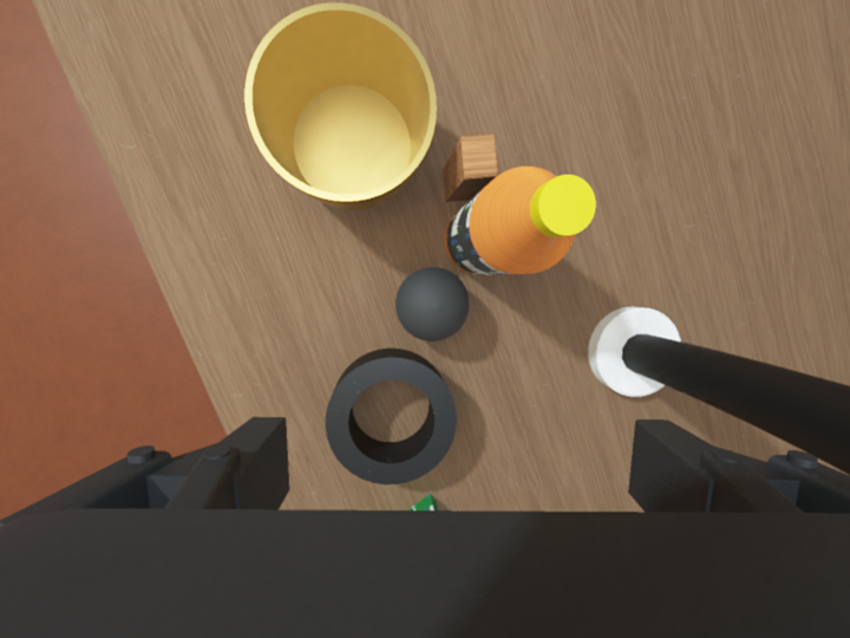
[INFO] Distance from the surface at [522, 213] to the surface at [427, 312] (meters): 0.130
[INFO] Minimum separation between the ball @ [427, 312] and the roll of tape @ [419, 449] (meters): 0.018
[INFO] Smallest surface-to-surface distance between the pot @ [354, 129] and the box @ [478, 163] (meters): 0.020
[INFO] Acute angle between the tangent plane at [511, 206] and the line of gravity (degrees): 29
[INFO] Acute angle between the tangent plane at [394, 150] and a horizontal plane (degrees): 0
